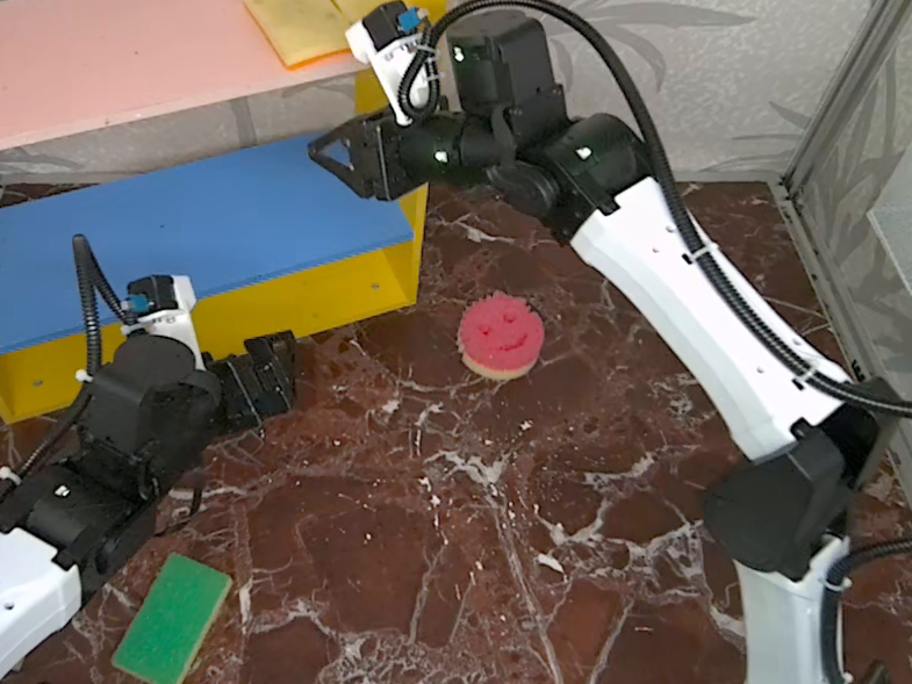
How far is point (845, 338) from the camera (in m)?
1.093
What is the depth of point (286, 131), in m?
1.217
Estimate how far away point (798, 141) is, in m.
1.226
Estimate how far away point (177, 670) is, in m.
0.804
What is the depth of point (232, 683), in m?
0.813
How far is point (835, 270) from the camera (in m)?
1.193
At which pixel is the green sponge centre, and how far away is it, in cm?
(159, 643), 81.9 cm
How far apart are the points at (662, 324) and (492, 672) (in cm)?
44.7
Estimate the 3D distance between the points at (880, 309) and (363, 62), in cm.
83.9
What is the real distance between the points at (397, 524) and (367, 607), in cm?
9.2
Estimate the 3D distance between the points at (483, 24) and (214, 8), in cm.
31.5
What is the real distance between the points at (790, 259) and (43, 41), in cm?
97.5
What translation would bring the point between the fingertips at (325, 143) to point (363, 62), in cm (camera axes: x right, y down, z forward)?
3.2, -5.4, -7.9
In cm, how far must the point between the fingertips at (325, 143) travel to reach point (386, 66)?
11.0
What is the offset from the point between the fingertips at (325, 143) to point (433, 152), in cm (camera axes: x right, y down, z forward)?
8.7, 2.0, -10.0
